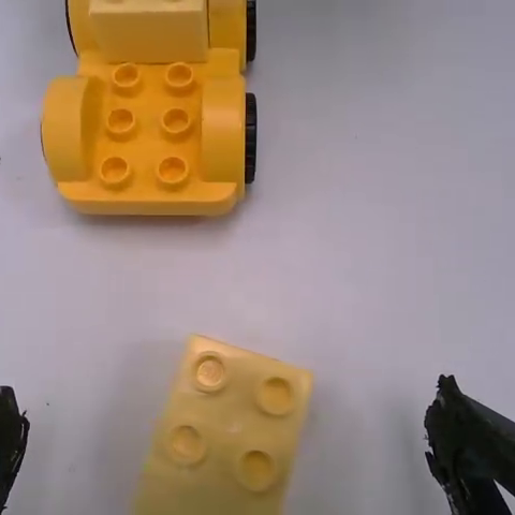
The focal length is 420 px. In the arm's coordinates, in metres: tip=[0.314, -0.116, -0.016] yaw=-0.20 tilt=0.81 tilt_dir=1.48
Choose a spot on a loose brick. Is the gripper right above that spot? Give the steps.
Loose brick: pixel (232, 435)
Where the gripper would land: (223, 413)
Offset right in the picture ≈ 0.002 m
Offset up in the picture ≈ -0.005 m
Picture right, in the arm's axes = (cos(yaw), sin(yaw)) = (cos(-0.20), sin(-0.20)) = (0.980, -0.199)
Picture up, in the arm's axes = (-sin(yaw), cos(yaw)) = (0.199, 0.980)
Move = offset right × picture right + offset up × picture up = 0.002 × (0.980, -0.199) + (-0.005) × (0.199, 0.980) = (0.001, -0.005) m
Target = tip + move = (0.314, -0.116) + (0.001, -0.005) = (0.315, -0.121) m
Length of the move = √(0.001² + (-0.005)²) = 0.005 m
Lined up (within 0.02 m)? 0.005 < 0.02, so yes
